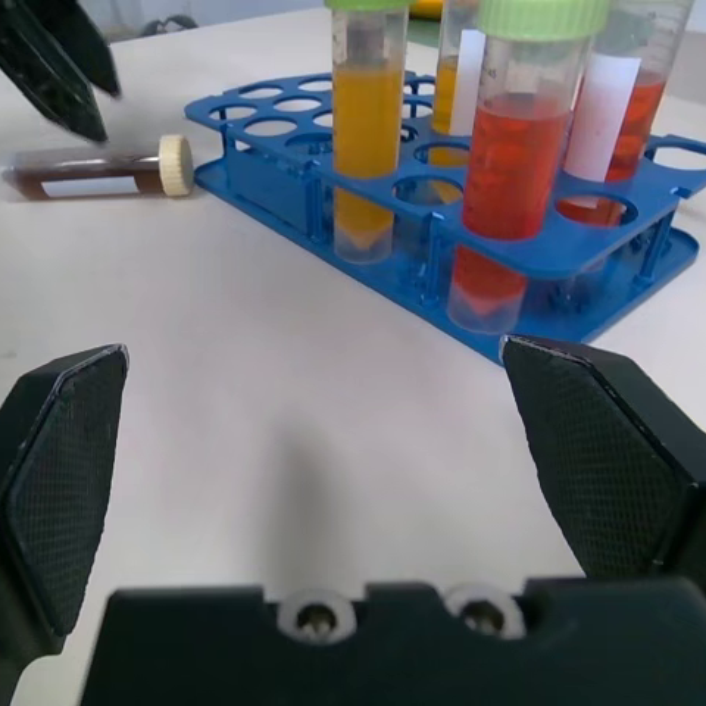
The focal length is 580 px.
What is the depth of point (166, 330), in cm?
24.0
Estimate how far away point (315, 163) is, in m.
0.254
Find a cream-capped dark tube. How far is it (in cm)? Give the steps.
Location: (74, 172)
Opposite edges: (93, 147), (94, 197)
Span in the image = √((94 - 93)² + (197 - 147)²) = 50 px
Physical span ≈ 2.7 cm
Distance from the camera = focal length · physical span / span in the image = 580 · 2.7 / 50 = 31.3 cm
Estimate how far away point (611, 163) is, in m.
0.221
